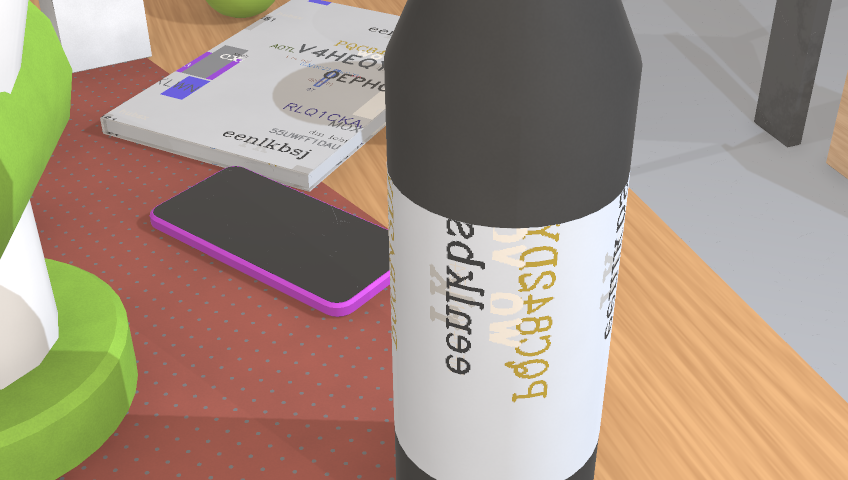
Let me know the depth of the book at <272, 95>.
0.685 m
Is the phone at <281, 238> at less than 1 m from the camera? (Y/N)
Y
What's the camera's distance to the point at <184, 99>?
0.681 m
Depth to the point at <797, 74>, please.
2.408 m
Determine whether the point at <68, 277> is positioned at a distance of less than 0.9 m from the camera. (Y/N)
Y
How far off is the point at <786, 288> from whoever took this picture?
2.054 m
